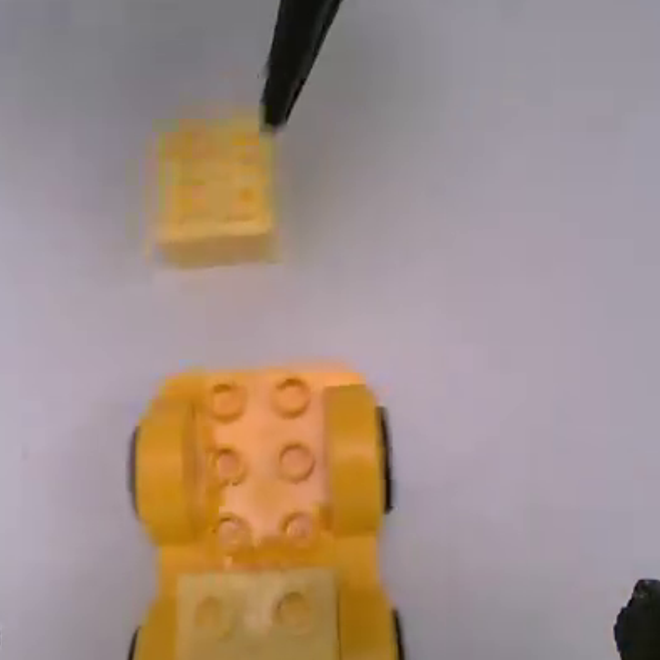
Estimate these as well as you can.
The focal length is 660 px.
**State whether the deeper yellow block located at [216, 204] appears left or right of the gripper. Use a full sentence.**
To line up with the deeper yellow block located at [216, 204], the gripper must shift left.

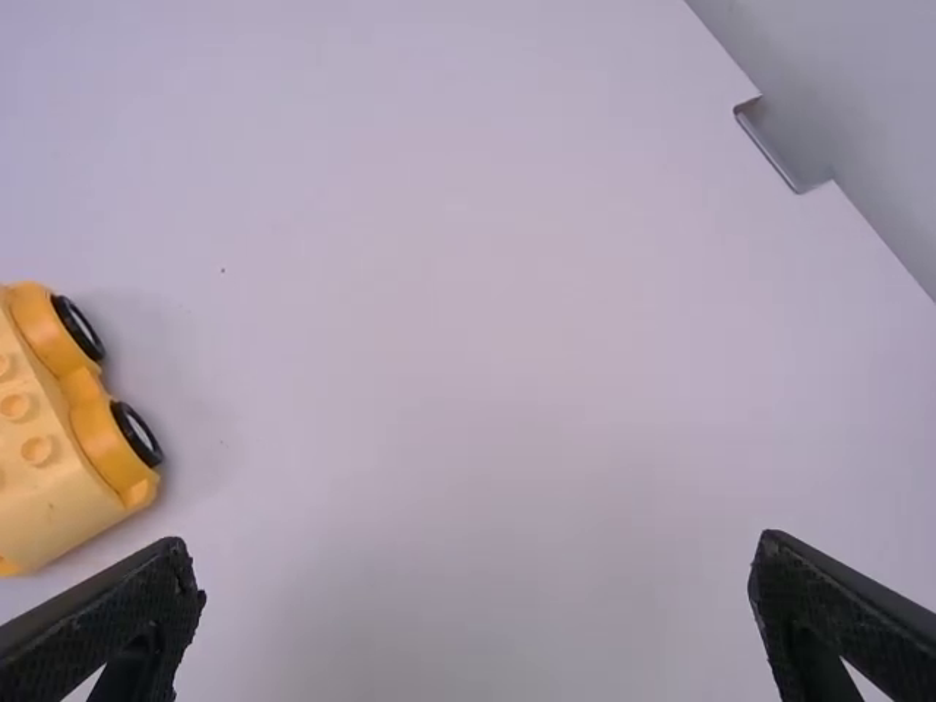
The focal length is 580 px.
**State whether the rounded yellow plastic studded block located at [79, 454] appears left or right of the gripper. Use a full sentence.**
To line up with the rounded yellow plastic studded block located at [79, 454], the gripper must shift left.

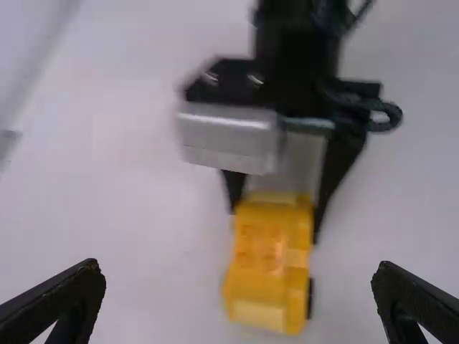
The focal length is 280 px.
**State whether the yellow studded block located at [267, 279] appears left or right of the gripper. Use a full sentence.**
To line up with the yellow studded block located at [267, 279], the gripper must shift right.

